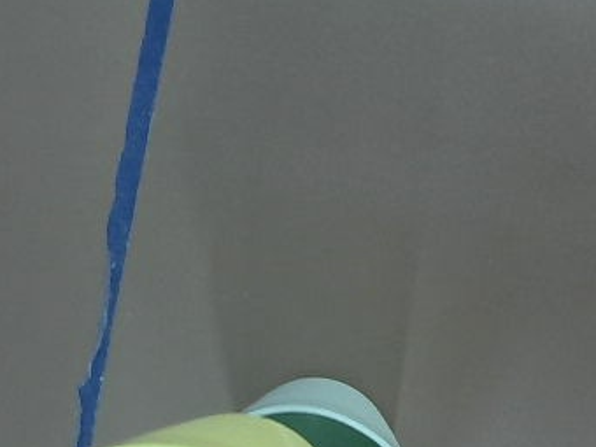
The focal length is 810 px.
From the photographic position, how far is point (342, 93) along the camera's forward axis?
31.2cm

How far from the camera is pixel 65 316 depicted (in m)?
0.325

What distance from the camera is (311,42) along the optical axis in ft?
1.024

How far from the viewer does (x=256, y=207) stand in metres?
0.317

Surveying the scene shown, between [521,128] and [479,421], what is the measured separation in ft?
0.372

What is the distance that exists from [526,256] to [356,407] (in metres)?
0.091

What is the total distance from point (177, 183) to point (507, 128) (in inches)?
5.09

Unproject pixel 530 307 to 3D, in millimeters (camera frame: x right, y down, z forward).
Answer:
(88, 32, 311)

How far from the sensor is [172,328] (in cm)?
32.1

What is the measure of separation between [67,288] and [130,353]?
3.6 cm

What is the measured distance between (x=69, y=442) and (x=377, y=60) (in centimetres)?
19.5

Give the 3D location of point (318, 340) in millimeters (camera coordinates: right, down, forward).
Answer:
(8, 46, 317)

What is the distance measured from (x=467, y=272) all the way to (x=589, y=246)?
0.047 metres

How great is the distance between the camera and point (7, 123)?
12.72 inches

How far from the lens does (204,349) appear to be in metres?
0.321

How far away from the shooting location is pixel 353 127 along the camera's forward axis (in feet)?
1.025

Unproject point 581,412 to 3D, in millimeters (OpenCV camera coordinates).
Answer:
(107, 72, 311)

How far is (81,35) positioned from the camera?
319mm
